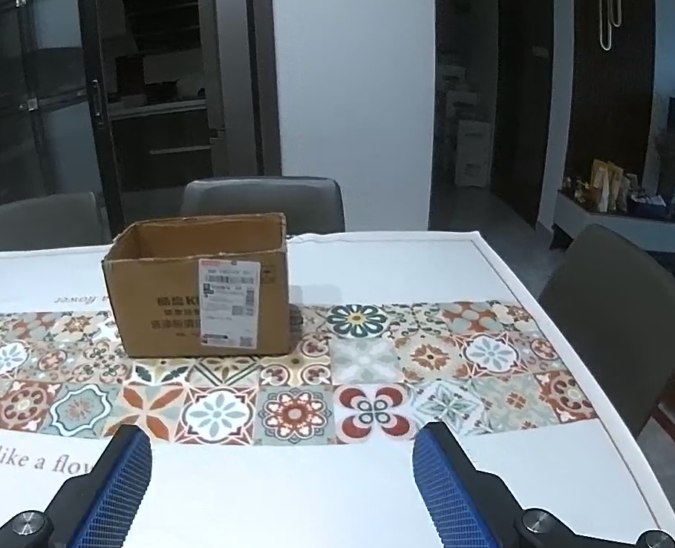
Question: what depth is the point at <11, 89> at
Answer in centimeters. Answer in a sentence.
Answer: From the lens, the point at <11, 89> is about 154 centimeters away.

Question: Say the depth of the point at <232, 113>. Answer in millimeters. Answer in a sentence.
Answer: The distance from the camera to the point at <232, 113> is 1793 millimeters.

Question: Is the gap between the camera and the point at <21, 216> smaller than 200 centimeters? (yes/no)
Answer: yes

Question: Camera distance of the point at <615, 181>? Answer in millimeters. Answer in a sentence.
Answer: Looking through the camera, the point at <615, 181> is about 2235 millimeters away.

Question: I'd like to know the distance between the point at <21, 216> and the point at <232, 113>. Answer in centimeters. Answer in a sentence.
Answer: The real-world distance between the point at <21, 216> and the point at <232, 113> is approximately 106 centimeters.

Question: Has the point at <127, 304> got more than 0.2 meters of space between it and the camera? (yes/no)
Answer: yes

